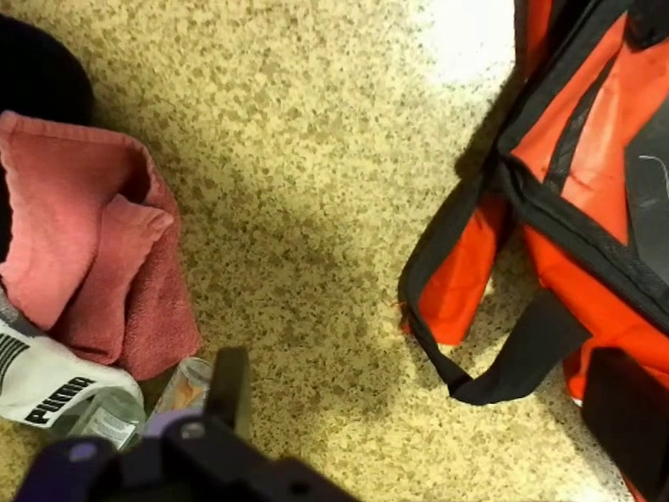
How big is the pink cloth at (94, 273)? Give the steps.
Real size ≈ 15.6 cm
Edges: (68, 124), (110, 364)
Size in the image = √((110 − 68)² + (364 − 124)²) = 244 px
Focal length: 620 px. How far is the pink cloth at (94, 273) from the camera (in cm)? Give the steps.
Distance = focal length × real size / size in the image = 620 × 15.6 / 244 = 39.6 cm
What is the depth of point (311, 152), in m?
0.41
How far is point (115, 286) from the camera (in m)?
0.40
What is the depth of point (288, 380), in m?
0.45
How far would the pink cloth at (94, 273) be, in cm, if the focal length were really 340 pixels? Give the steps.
Distance = focal length × real size / size in the image = 340 × 15.6 / 244 = 21.7 cm
